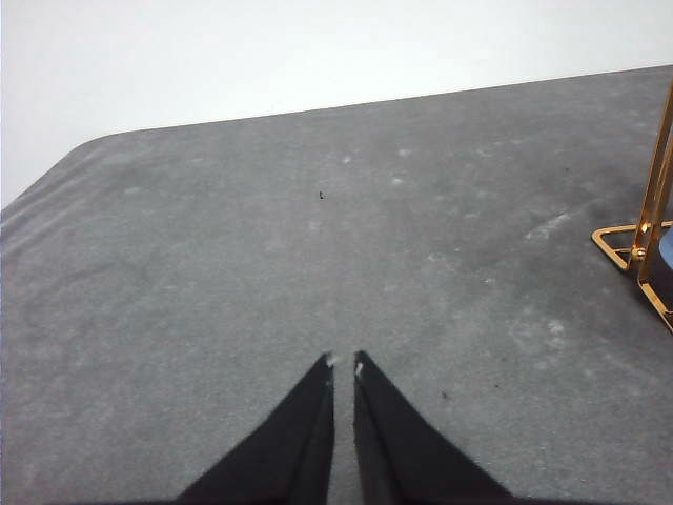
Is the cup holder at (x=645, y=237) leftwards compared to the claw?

no

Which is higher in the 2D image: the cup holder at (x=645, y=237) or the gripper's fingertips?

the cup holder at (x=645, y=237)

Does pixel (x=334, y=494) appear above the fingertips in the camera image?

no

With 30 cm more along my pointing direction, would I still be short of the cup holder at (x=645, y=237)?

no

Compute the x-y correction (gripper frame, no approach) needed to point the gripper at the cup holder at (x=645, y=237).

18.7 cm to the right and 2.5 cm down

